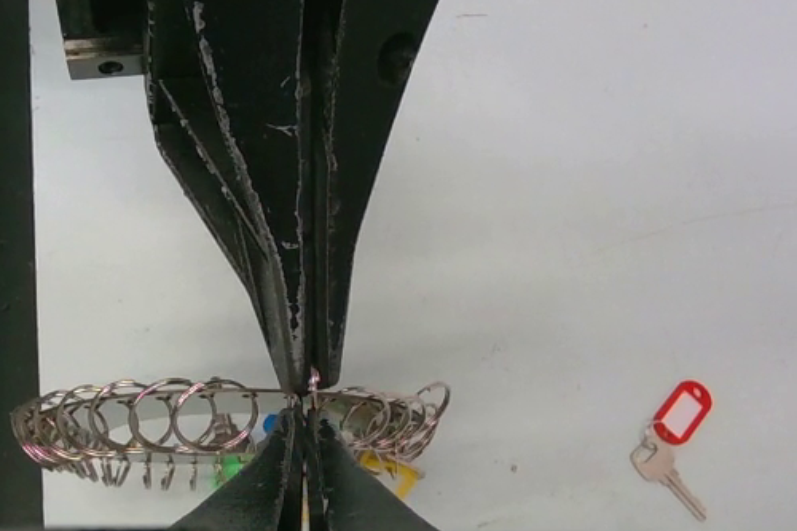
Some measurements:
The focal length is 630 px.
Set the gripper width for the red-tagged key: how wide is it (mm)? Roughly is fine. 23 mm
